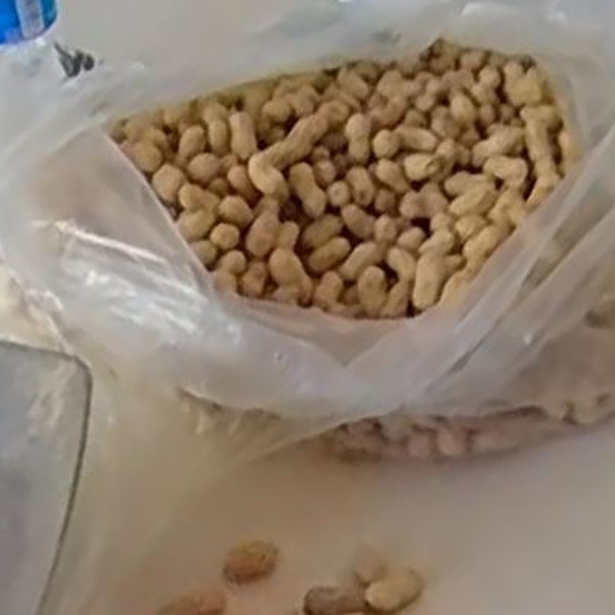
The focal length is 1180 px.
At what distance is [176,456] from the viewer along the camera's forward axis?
486 mm

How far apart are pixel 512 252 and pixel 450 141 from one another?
0.075 metres

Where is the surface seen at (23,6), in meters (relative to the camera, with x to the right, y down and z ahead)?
(-0.148, -0.157, 0.621)

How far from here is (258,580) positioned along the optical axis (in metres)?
0.458

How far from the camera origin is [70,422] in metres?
0.399

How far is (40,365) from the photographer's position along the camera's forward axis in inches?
16.58

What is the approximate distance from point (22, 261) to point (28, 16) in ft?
0.643

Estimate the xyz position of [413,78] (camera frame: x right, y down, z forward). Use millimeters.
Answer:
(53, -116, 590)

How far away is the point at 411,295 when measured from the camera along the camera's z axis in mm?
500

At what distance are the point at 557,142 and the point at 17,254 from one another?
0.826 ft

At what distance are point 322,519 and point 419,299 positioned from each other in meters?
0.100

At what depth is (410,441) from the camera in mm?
485

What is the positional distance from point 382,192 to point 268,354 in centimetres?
12.7

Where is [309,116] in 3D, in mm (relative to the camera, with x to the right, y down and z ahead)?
(1, -89, 547)

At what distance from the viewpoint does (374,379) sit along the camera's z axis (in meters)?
0.446

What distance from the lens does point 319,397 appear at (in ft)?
1.469

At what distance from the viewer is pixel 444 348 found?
457 millimetres

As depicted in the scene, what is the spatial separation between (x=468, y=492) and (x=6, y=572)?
0.589 feet
